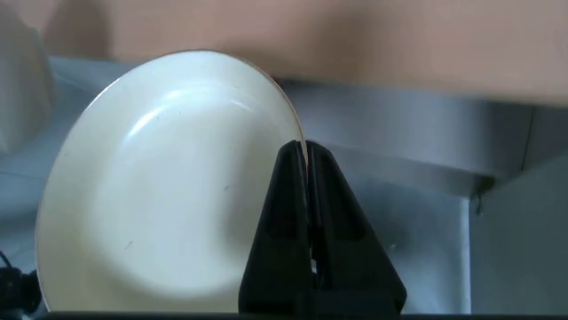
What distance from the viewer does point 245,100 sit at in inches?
6.53

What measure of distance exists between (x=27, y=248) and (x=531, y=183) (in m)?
0.88

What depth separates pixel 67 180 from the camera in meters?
0.17

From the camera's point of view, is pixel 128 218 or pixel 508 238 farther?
pixel 508 238

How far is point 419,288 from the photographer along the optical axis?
797mm

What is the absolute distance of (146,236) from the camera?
0.17 metres

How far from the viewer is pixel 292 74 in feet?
0.72

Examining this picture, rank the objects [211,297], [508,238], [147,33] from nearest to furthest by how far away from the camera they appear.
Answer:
[211,297], [147,33], [508,238]

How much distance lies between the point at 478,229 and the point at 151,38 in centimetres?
66.1

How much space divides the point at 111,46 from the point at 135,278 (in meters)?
0.27

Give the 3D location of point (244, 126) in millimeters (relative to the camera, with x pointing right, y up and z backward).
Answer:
(-22, 19, -167)

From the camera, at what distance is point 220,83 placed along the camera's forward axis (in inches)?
6.65

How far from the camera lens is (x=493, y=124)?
1.564ft

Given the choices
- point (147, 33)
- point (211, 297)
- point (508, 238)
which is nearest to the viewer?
point (211, 297)

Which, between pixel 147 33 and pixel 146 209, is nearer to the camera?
pixel 146 209

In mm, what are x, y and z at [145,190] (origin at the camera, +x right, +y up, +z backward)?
(-85, -19, -179)

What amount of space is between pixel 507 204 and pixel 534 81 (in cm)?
36.4

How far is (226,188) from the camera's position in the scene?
16.6 centimetres

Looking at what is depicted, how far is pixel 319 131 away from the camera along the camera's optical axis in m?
0.60

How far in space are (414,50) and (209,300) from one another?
0.638 feet

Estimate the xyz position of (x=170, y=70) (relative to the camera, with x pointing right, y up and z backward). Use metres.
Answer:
(-0.067, 0.053, -0.172)

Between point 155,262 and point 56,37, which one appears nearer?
point 155,262

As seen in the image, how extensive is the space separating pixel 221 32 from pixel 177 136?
12.8 centimetres
